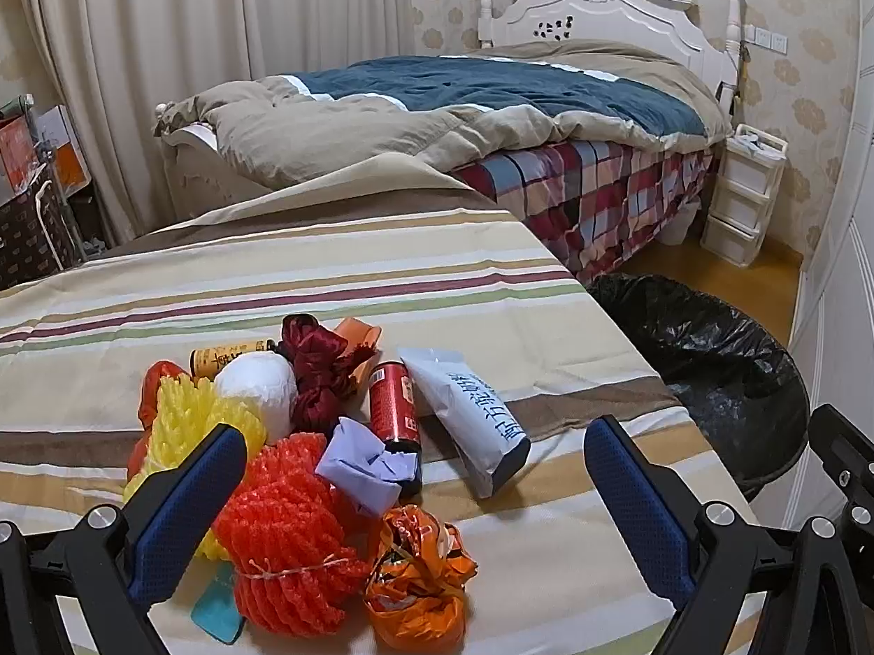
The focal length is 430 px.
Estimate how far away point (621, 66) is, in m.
1.44
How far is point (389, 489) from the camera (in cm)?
14.3
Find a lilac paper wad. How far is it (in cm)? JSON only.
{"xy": [359, 459], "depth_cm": 15.2}
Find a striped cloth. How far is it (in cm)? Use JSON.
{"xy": [58, 340], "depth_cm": 27.8}
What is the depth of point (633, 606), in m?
0.13
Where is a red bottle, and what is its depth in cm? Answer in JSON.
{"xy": [393, 403], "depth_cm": 20.1}
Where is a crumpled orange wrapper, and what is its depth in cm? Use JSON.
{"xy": [418, 585], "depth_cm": 12.0}
